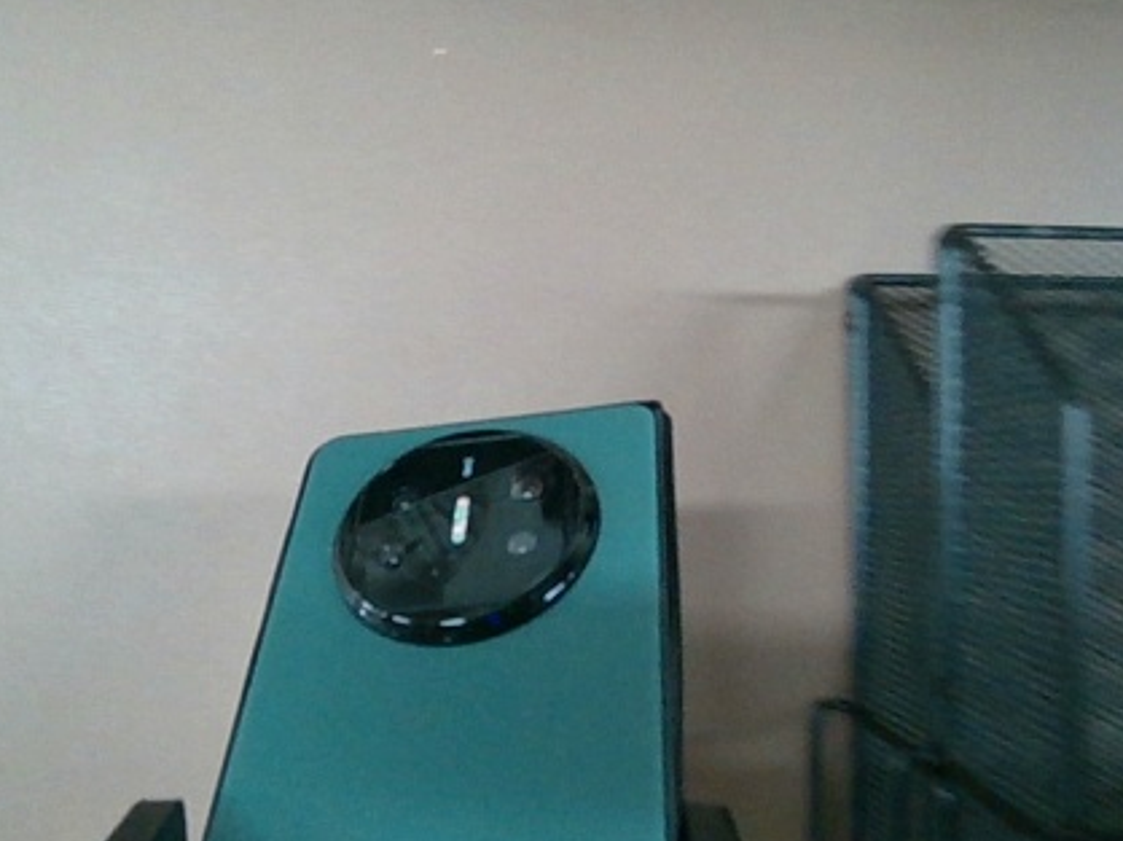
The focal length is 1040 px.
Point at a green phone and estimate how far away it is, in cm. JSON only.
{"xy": [450, 815], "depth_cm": 13.8}
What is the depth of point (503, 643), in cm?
15.2
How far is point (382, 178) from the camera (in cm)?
32.6
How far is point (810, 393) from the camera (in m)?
0.330
